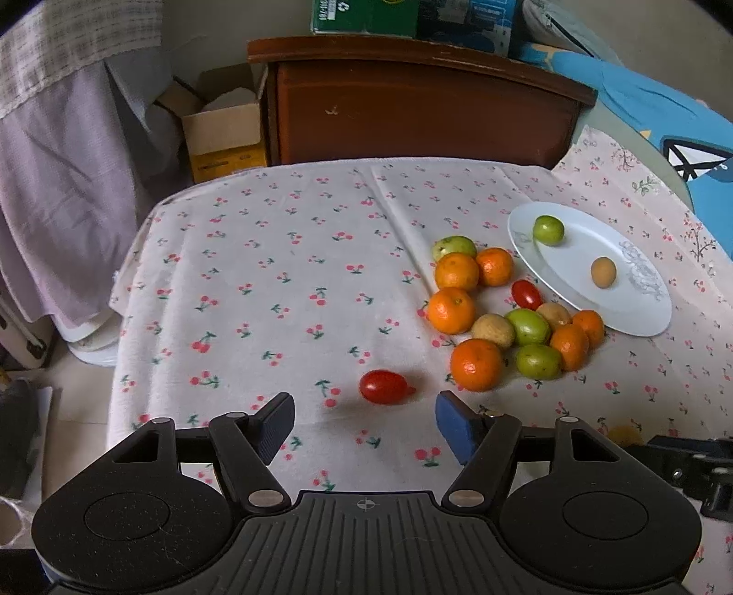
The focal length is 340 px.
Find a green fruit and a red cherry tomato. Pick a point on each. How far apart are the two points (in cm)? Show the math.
Green fruit: pixel (533, 329), depth ≈ 20.7 cm
Red cherry tomato: pixel (383, 387), depth ≈ 18.1 cm
Gap in the image plane ≈ 10.5 cm
Depth gap = 20.7 - 18.1 = 2.6 cm
Total distance = √(gap in the image plane² + depth gap²) = √(10.5² + 2.6²) = 10.8 cm
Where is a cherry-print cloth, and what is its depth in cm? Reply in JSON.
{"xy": [258, 283], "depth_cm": 24.7}
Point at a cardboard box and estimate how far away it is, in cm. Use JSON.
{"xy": [372, 23], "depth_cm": 26.9}
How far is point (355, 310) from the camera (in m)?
0.236
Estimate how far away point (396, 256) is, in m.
0.279
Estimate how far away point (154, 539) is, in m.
0.042
